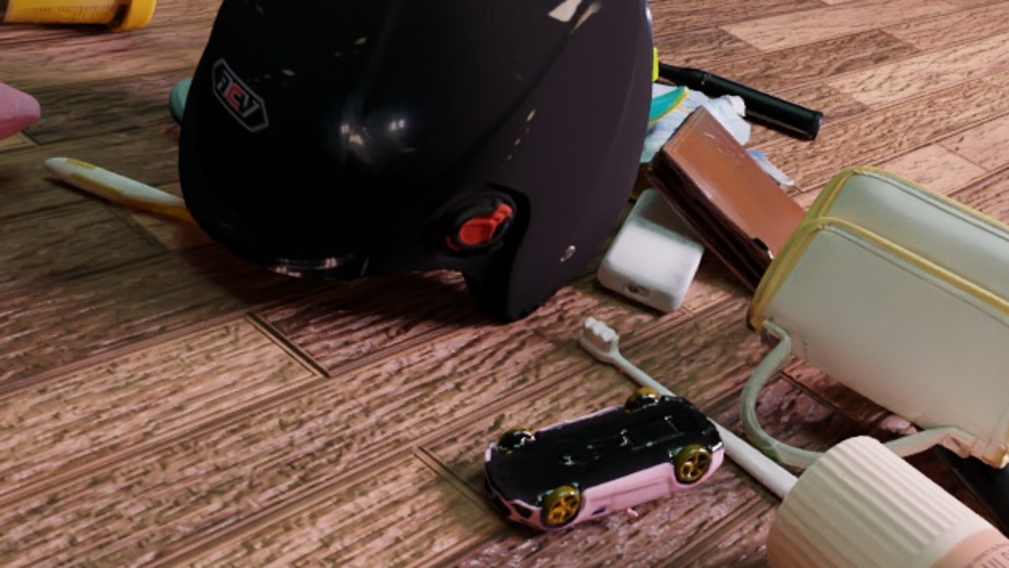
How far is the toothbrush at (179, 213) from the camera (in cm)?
80.9
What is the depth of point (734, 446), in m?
0.77
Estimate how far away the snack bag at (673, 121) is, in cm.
109.8
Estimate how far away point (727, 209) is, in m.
0.96
